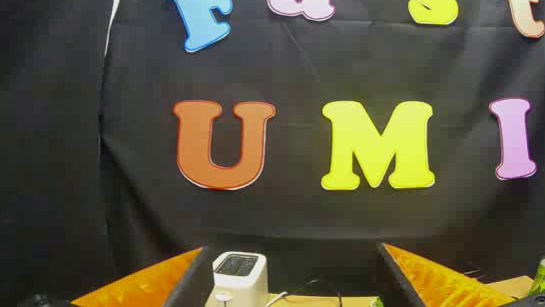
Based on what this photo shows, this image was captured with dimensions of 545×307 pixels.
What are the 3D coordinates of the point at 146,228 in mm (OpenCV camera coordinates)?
(-398, 276, 930)

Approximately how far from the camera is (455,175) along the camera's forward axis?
81.5 centimetres

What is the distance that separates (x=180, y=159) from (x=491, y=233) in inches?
38.17

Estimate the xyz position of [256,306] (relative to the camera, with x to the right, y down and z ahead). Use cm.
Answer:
(-4.3, 38.6, 63.4)

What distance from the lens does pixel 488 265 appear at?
0.757 meters

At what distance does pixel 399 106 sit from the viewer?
86.8cm

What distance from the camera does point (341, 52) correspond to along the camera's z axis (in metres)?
0.895

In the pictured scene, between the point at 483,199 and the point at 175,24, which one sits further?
the point at 175,24

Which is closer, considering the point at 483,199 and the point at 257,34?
the point at 483,199

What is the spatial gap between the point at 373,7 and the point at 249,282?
94.3 centimetres

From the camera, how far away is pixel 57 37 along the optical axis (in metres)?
0.740

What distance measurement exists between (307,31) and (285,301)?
0.896 m

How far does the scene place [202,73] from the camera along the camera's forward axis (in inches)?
36.95

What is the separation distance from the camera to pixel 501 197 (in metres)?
0.766

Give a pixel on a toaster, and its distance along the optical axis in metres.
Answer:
[237,288], 0.597 metres

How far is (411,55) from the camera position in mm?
859

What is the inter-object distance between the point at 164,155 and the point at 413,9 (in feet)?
3.101
